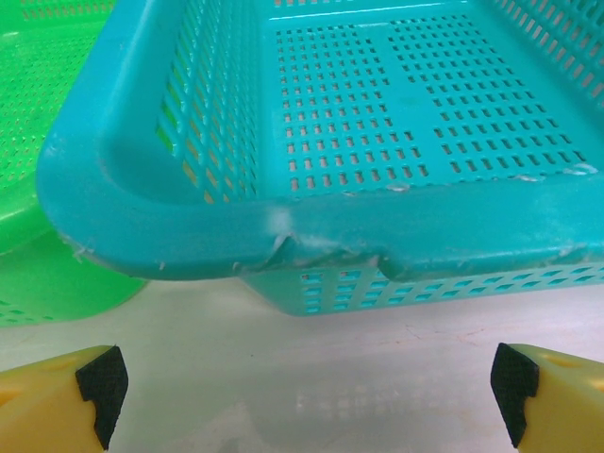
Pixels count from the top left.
| the spot at pixel (517, 150) depth (from camera) (centimetres) | 21.0 |
| Distance (the spot at pixel (590, 338), the spot at pixel (440, 152)) (centimetres) | 11.5 |
| 3D dist the spot at pixel (110, 192) to the spot at pixel (545, 408) (centimetres) | 9.4 |
| further back: the spot at pixel (110, 192) or the spot at pixel (439, 39) | spot at pixel (439, 39) |
| the spot at pixel (220, 182) observed depth (centimetres) | 13.7 |
| the spot at pixel (545, 408) camera range (centimetres) | 7.5 |
| the spot at pixel (590, 338) range from camera (centimetres) | 14.8 |
| the spot at pixel (517, 150) → the spot at pixel (220, 182) length (centimetres) | 17.1 |
